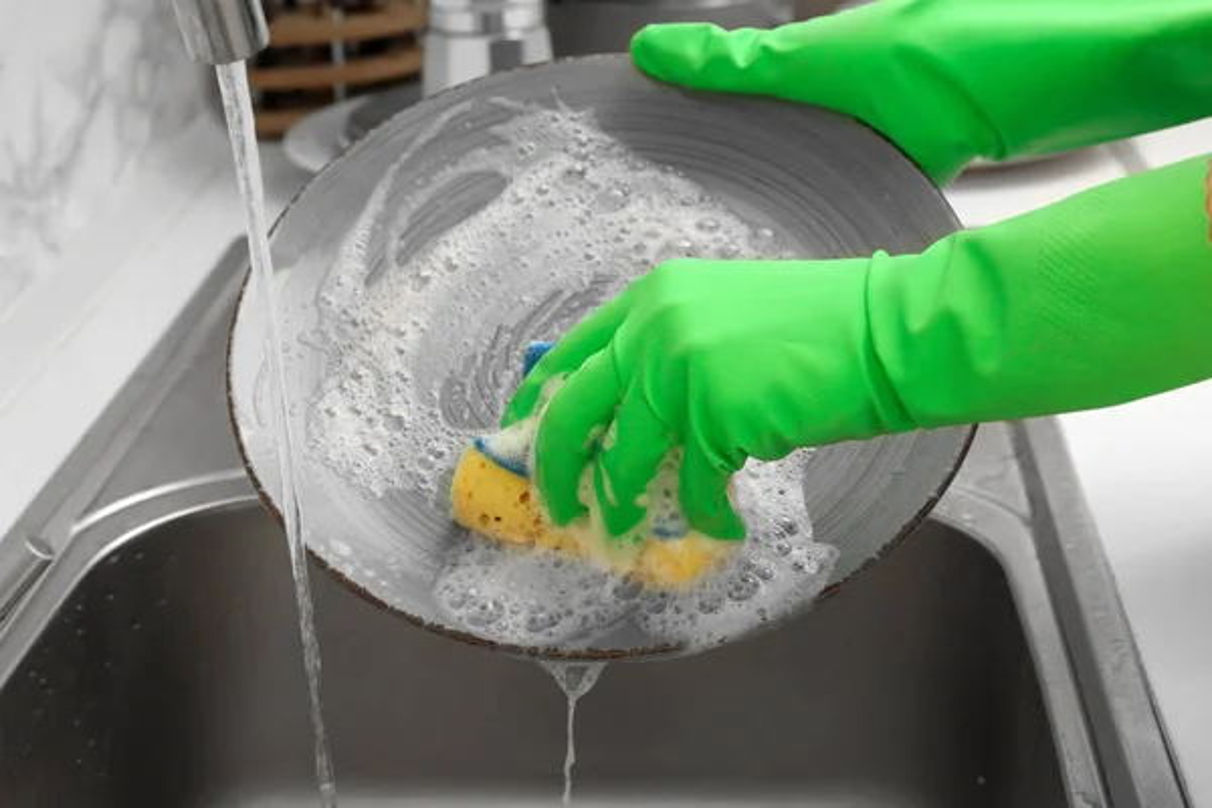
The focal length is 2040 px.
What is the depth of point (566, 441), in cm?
66.6
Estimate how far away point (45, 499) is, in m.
0.772
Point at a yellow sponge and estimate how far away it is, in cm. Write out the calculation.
Position in the image: (532, 528)
Endpoints: (451, 487), (703, 572)
Apparent size = sqrt((703 - 451)**2 + (572 - 487)**2) = 266 px
Actual size ~ 9.0 cm
Depth = focal length * actual size / apparent size = 2040 * 9.0 / 266 = 69.0 cm
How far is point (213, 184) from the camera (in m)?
0.993
